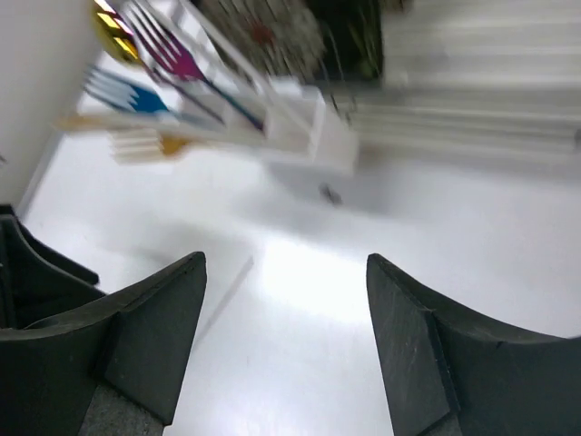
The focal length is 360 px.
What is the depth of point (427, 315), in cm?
8.2
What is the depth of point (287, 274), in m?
0.393
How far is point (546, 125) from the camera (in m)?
0.311
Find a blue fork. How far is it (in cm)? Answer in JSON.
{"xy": [125, 95], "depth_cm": 25.8}
